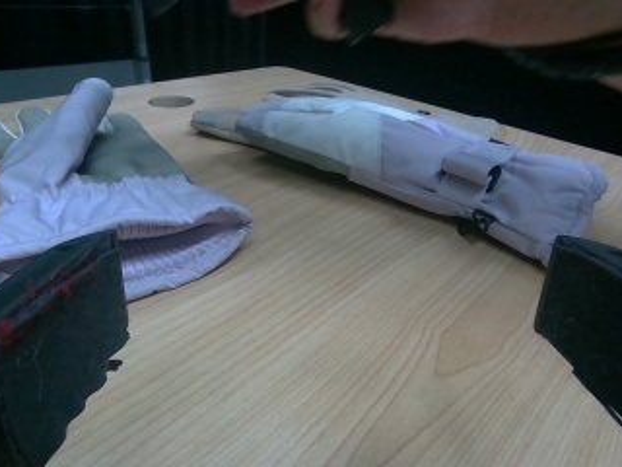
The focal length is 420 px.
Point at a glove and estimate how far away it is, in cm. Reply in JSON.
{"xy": [521, 193], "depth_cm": 23.6}
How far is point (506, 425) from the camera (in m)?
0.15
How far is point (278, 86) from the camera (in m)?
0.55
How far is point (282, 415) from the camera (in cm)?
14.7
